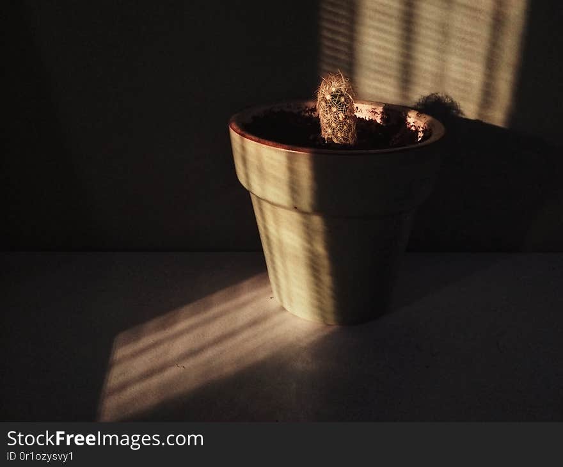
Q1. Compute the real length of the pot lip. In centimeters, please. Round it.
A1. 11 cm.

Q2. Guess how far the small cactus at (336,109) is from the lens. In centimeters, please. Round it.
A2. 38 cm.

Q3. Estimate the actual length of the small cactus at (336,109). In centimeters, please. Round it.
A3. 4 cm.

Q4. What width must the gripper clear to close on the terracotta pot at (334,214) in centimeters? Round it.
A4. 11 cm.

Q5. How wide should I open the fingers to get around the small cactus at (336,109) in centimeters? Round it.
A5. 2 cm.

